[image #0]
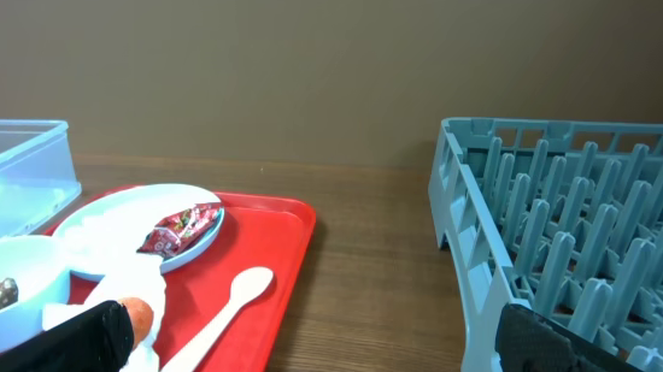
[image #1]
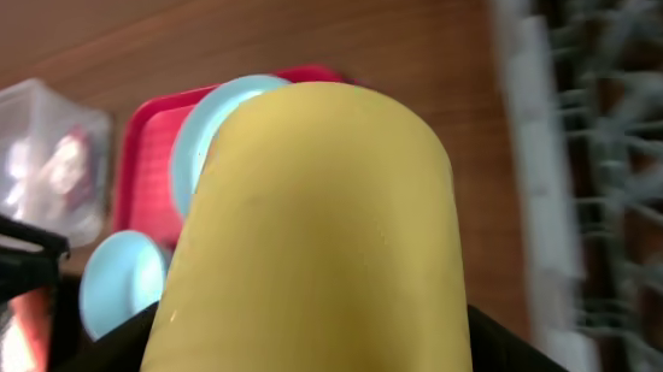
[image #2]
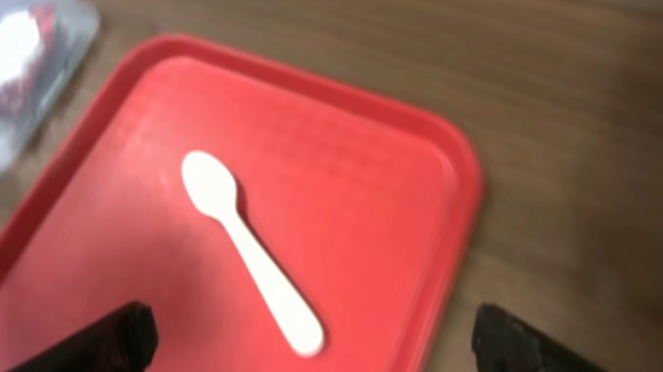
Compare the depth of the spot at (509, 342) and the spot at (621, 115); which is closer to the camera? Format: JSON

{"value": "spot at (509, 342)"}

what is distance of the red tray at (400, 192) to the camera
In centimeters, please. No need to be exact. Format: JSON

{"value_cm": 28}

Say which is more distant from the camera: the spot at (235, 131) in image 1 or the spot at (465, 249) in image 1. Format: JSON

{"value": "spot at (465, 249) in image 1"}

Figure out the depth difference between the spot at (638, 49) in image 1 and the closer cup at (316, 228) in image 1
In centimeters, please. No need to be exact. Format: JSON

{"value_cm": 24}

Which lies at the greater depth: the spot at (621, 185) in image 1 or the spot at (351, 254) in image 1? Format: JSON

{"value": "spot at (621, 185) in image 1"}

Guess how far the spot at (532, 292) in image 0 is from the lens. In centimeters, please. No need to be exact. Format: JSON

{"value_cm": 36}

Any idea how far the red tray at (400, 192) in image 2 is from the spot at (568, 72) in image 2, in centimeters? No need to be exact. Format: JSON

{"value_cm": 16}

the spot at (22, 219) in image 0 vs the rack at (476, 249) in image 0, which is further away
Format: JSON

{"value": "spot at (22, 219) in image 0"}

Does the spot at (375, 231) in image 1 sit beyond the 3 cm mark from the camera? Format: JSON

{"value": true}

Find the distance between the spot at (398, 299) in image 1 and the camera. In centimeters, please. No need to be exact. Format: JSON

{"value_cm": 7}

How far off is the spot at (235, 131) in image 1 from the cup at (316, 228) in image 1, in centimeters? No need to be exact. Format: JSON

{"value_cm": 3}

